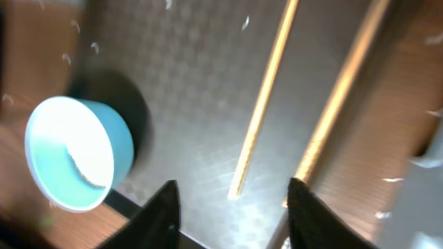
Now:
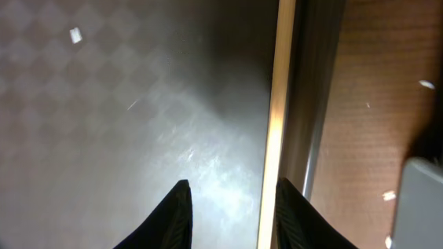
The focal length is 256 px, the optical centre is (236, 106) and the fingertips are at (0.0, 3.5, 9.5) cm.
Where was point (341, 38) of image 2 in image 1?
[387, 70]
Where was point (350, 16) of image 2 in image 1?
[397, 59]
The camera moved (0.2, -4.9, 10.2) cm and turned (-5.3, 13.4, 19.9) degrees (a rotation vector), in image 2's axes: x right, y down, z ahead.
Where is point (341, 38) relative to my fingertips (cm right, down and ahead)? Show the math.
Match in image 1: (387, 70)
Lens distortion: small
Without the rotation = (387, 70) rotated by (5.3, -13.4, -19.9) degrees = (296, 14)
Shift in x = 296 - 341 = -45 px
Pixels from centre = 296 - 236 = 60 px
Depth = (focal length * move right - pixels from centre * move ahead) / shift = (256 * 0.2 - 60 * 10.2) / (-45) = (51.2 - 612) / (-45) = -560.8 / (-45) = 12.5 cm
Right of the camera = (x - centre x) * depth / focal length = (341 - 236) * 12.5 / 256 = 5.1 cm
Down from the camera = (y - centre y) * depth / focal length = (38 - 106) * 12.5 / 256 = -3.3 cm
From the fingertips = (right, down, depth) - fingertips = (5.1, -3.3, 12.5) - (0.0, 3.5, 9.5) = (5.1, -6.8, 3.0) cm
Between the fingers? no
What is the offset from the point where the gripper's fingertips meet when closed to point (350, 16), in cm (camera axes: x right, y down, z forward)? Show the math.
Match in image 1: (397, 59)
Lens distortion: small
Without the rotation = (397, 59) rotated by (5.3, -13.4, -19.9) degrees = (301, 1)
Shift in x = 301 - 350 = -49 px
Pixels from centre = 301 - 236 = 65 px
Depth = (focal length * move right - pixels from centre * move ahead) / shift = (256 * 0.2 - 65 * 10.2) / (-49) = (51.2 - 663) / (-49) = -611.8 / (-49) = 12.5 cm
Right of the camera = (x - centre x) * depth / focal length = (350 - 236) * 12.5 / 256 = 5.6 cm
Down from the camera = (y - centre y) * depth / focal length = (16 - 106) * 12.5 / 256 = -4.4 cm
From the fingertips = (right, down, depth) - fingertips = (5.6, -4.4, 12.5) - (0.0, 3.5, 9.5) = (5.6, -7.9, 3.0) cm
Between the fingers? no
